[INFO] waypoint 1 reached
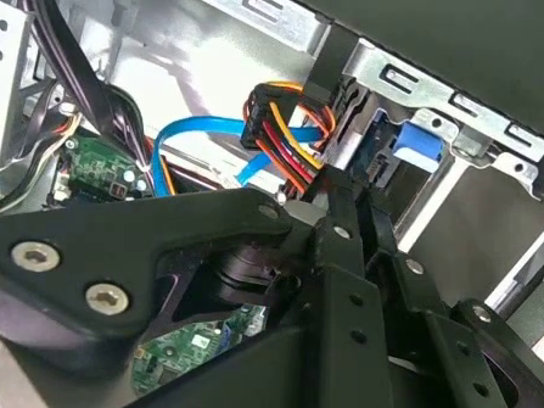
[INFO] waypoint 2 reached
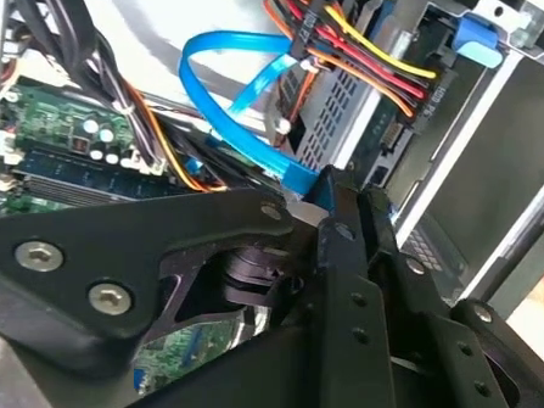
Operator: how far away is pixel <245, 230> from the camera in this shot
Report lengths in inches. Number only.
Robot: 4.0
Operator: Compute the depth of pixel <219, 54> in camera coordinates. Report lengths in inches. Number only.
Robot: 12.2
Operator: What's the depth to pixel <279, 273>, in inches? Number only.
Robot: 4.5
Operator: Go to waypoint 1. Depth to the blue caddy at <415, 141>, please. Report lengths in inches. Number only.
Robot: 6.7
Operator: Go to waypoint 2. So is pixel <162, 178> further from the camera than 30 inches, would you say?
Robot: No
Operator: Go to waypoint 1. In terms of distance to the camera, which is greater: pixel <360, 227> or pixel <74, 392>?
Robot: pixel <360, 227>
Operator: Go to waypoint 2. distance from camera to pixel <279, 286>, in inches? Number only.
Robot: 4.4
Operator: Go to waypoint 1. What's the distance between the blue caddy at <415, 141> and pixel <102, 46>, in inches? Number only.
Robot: 7.1
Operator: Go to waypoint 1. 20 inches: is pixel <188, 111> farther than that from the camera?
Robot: No
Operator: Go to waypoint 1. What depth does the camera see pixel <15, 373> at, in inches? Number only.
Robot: 2.6
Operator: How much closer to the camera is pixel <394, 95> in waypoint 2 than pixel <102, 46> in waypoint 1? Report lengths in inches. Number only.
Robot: 3.9
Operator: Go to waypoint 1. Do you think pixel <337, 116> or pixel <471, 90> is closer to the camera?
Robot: pixel <471, 90>
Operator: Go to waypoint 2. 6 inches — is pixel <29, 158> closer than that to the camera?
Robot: No
